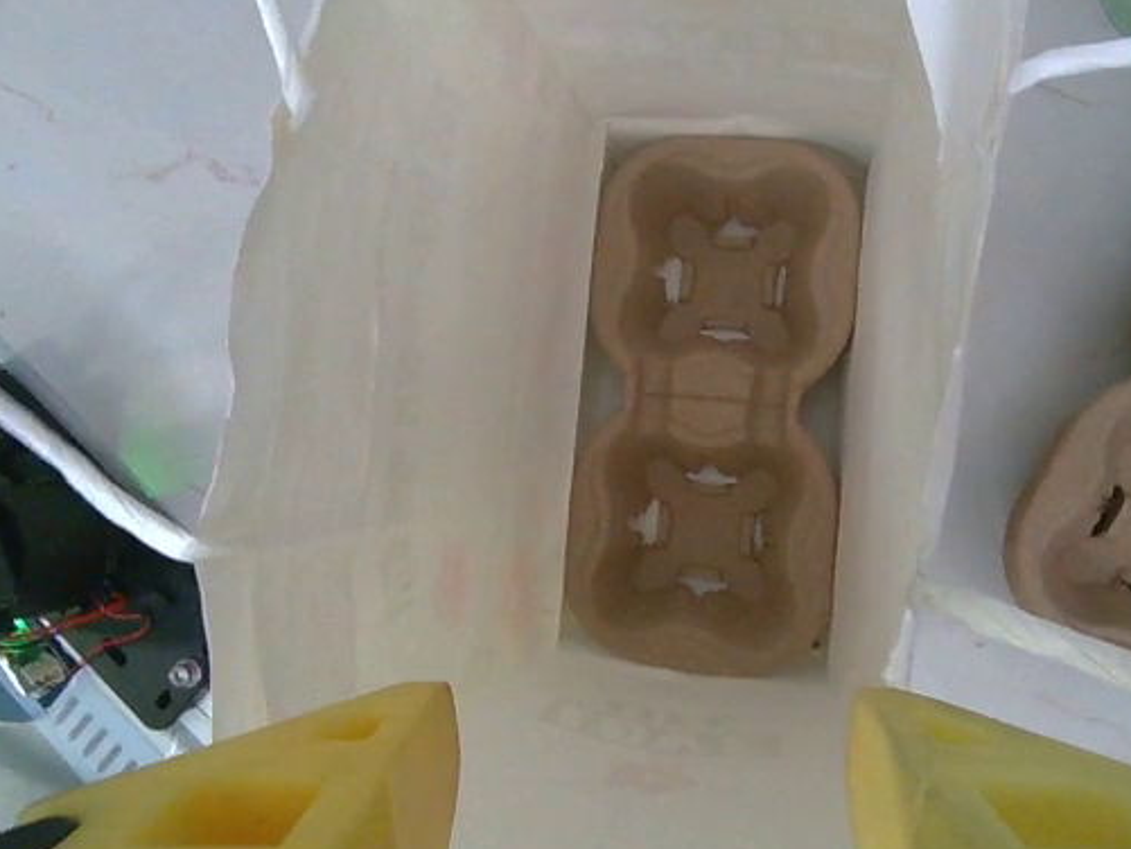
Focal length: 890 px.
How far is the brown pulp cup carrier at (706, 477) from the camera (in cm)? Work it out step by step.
Real span: about 20.9 cm
Endpoints: (691, 672), (734, 139)
Apparent span = sqrt((734 - 691)^2 + (672 - 139)^2) = 535 px
Distance from the camera = focal length * real span / apparent span = 890 * 20.9 / 535 = 34.8 cm
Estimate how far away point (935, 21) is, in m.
0.17
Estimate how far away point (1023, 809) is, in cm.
7.2
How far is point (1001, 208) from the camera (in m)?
0.38
